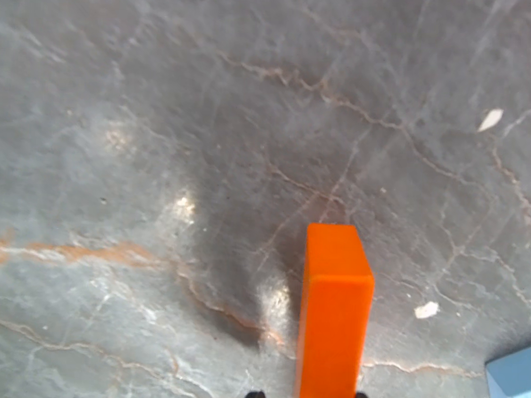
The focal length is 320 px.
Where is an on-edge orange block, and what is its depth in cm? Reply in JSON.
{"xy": [336, 300], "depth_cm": 6.8}
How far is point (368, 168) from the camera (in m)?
0.088
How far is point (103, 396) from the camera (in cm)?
11.0
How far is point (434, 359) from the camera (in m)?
0.119
